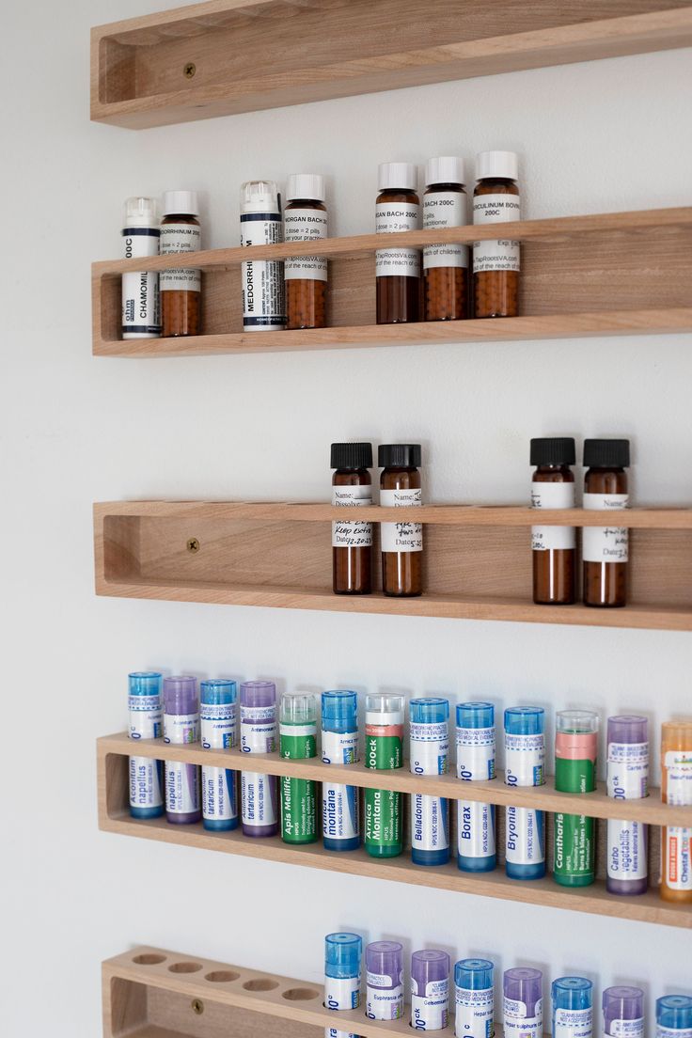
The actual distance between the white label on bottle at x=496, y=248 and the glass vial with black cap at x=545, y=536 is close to 102 millimetres.
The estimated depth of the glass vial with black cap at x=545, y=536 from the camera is 663 millimetres.
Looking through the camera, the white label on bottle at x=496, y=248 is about 673 millimetres away.
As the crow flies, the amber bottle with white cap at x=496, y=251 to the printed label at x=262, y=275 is 92 millimetres.
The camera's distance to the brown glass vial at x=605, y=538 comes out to 652 millimetres.
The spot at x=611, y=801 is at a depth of 653 millimetres.
